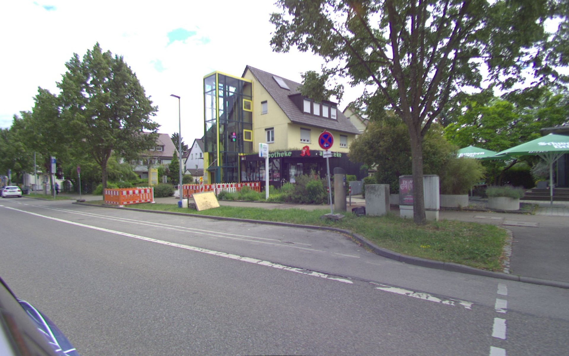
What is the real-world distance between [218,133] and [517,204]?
68.0ft

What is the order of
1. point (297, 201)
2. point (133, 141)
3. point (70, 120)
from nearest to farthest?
point (297, 201) < point (70, 120) < point (133, 141)

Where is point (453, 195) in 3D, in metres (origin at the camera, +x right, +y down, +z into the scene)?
(6.92, 0.73, 11.77)

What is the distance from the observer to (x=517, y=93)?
8.35m

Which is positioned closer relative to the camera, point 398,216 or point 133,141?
point 398,216

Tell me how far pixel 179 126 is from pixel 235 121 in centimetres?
1104

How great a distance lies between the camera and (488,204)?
12657 mm

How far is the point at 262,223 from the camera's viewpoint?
1071 cm

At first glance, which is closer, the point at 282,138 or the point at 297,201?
the point at 297,201

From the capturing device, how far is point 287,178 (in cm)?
2375

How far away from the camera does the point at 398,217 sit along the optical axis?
9.52m

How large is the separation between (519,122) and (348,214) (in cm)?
1873

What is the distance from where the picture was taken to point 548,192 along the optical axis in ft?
49.7

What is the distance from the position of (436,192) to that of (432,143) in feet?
12.6

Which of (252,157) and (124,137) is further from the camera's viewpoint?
(252,157)

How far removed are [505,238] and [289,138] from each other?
20.0m

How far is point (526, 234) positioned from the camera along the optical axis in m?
7.13

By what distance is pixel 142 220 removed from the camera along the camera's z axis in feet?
40.8

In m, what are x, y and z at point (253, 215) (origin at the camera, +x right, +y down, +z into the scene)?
(-1.07, 1.50, 11.99)

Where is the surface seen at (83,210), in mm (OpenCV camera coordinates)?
(-11826, 1938, 17799)

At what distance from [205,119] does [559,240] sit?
2501cm

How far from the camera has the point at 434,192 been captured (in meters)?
9.18

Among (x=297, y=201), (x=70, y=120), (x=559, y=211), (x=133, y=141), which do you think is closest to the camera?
(x=559, y=211)
